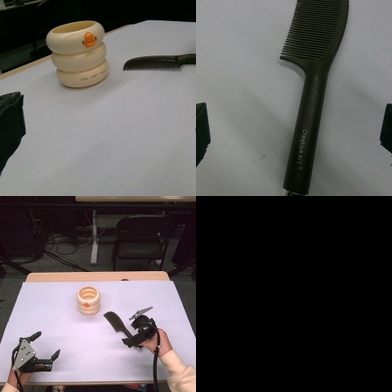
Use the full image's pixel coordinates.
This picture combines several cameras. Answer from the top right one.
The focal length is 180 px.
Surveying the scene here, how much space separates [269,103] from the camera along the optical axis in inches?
6.10

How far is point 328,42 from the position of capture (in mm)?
161

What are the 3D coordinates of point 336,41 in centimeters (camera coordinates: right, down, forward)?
(3.8, -5.1, 16.2)

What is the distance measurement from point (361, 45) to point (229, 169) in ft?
0.529

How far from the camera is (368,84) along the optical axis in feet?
0.532

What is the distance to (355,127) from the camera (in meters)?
0.153

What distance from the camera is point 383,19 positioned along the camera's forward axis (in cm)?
17.9

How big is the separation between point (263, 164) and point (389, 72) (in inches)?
5.39

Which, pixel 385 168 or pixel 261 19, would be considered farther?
pixel 261 19

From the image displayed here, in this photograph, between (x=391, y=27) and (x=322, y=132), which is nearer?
(x=322, y=132)

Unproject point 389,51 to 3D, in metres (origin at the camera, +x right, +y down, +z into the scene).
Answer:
(0.088, -0.043, 0.171)

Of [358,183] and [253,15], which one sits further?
[253,15]

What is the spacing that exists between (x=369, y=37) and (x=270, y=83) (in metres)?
0.104

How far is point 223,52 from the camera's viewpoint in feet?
0.543

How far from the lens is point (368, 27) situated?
176mm

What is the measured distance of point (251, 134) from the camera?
148 millimetres
